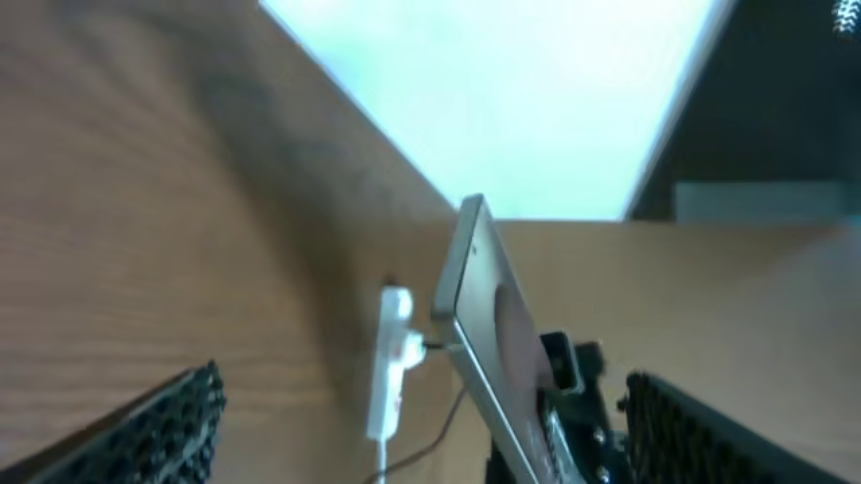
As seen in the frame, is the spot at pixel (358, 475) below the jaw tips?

Yes.

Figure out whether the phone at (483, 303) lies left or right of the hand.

Right.

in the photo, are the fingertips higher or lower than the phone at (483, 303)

Lower.

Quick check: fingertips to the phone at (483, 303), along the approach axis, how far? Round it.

About 0.06 metres.

